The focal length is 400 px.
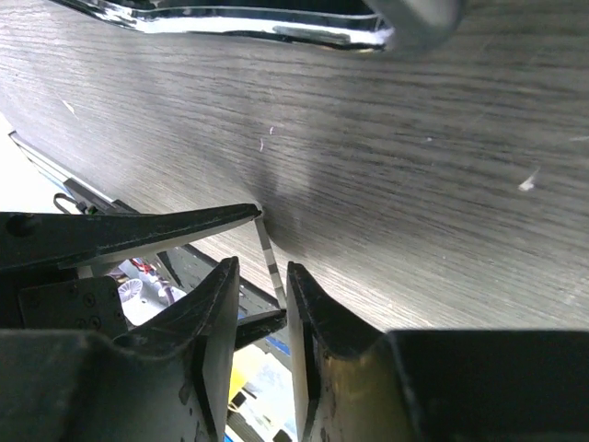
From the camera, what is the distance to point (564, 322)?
0.10 metres

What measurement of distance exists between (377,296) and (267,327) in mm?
43

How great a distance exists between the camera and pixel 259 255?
201mm

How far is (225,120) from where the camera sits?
0.13 meters

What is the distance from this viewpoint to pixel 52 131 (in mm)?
341

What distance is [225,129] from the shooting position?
0.457 ft

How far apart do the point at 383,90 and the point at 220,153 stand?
0.08 m

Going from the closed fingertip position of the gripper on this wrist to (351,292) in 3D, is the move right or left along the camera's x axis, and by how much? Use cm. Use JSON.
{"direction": "right", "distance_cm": 3.5}

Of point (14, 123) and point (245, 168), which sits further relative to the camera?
point (14, 123)

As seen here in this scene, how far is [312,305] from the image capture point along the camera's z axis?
0.317 ft

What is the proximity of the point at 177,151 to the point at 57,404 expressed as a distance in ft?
0.54

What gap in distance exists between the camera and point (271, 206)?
0.513 ft

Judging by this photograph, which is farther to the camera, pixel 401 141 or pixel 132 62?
pixel 132 62

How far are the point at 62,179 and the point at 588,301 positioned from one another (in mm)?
524

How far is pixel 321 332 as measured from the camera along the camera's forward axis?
3.09 inches

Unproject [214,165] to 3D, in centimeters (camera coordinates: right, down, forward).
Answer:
(-3.3, -2.3, 16.4)

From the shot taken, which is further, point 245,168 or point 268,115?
point 245,168

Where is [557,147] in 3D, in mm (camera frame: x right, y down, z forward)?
(44, -12, 70)

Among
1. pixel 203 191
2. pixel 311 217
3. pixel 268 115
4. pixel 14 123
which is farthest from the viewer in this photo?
pixel 14 123

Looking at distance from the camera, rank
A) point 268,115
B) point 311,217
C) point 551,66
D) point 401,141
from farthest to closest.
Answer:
point 311,217, point 268,115, point 401,141, point 551,66

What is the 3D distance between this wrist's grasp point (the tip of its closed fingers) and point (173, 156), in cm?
7.8

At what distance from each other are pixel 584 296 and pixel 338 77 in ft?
0.23

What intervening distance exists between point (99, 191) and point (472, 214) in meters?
0.37

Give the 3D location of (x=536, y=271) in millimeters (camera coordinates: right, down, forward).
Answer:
(53, 11, 91)

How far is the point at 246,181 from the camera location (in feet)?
0.51

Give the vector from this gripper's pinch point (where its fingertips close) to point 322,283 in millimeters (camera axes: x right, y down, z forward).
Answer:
(25, 10, 24)

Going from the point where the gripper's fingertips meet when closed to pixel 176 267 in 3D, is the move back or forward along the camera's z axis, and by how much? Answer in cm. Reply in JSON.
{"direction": "forward", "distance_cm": 19.5}
